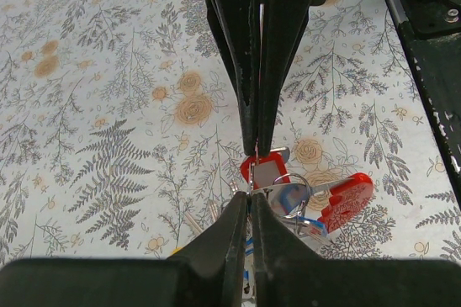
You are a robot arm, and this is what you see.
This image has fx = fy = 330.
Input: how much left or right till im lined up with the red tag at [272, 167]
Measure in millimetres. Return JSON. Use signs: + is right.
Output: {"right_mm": 12}
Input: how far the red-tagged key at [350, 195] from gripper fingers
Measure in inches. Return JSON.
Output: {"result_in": 2.5}
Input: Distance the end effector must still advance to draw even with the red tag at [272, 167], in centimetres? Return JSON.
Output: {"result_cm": 1.7}
